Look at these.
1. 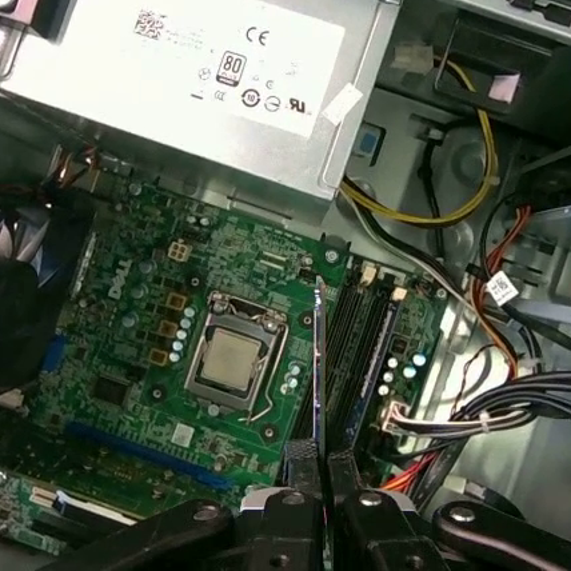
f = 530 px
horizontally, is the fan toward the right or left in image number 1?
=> Left.
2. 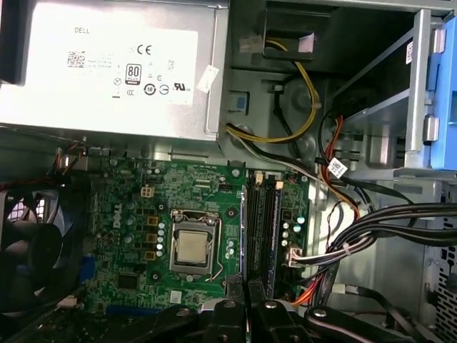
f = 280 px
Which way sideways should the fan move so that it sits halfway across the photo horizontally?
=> Right.
